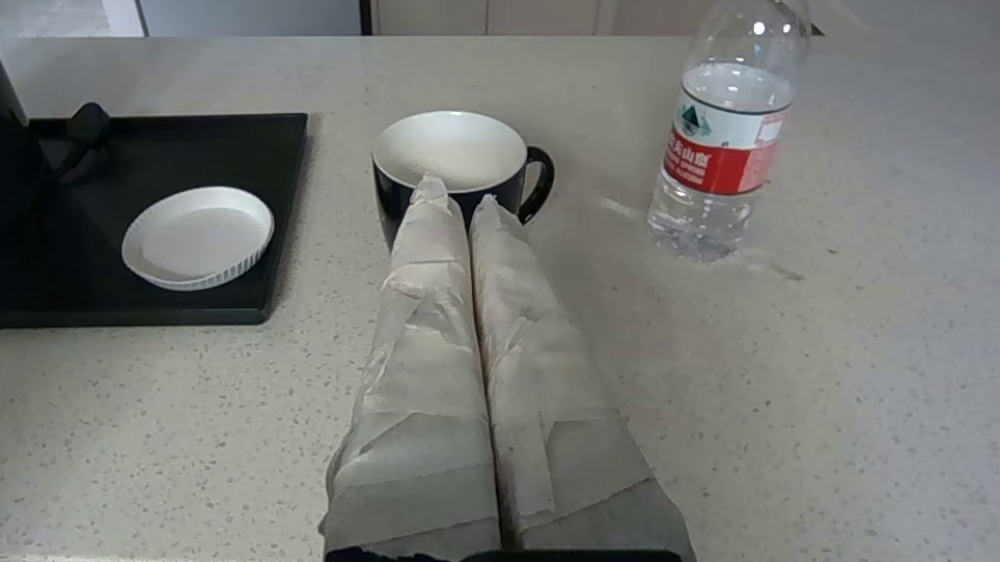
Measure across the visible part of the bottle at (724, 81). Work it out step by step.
Real size ≈ 6.2 cm
Opposite edges: (683, 69), (790, 102)
Size in the image = sqrt((790 - 683)^2 + (102 - 69)^2) = 112 px
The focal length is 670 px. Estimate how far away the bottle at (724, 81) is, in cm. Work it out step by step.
Depth = focal length * real size / size in the image = 670 * 6.2 / 112 = 37.1 cm
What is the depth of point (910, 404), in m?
0.37
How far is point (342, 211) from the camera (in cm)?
50.0
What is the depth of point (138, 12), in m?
1.76
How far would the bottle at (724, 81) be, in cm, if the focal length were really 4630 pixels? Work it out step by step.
Depth = focal length * real size / size in the image = 4630 * 6.2 / 112 = 256.3 cm
